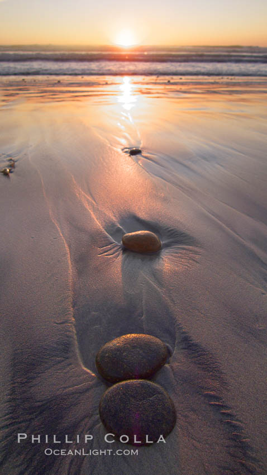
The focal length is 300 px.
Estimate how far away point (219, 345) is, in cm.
51.8
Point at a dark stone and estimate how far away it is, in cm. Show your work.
Pixel: (137, 412)
Edge pixels: (100, 403), (175, 421)
Span in pixels = sqrt((175 - 100)^2 + (421 - 403)^2) = 77 px
Physical span: about 10.5 cm
Distance = focal length * physical span / span in pixels = 300 * 10.5 / 77 = 40.9 cm
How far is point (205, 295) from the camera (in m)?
0.61
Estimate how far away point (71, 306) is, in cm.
58.2
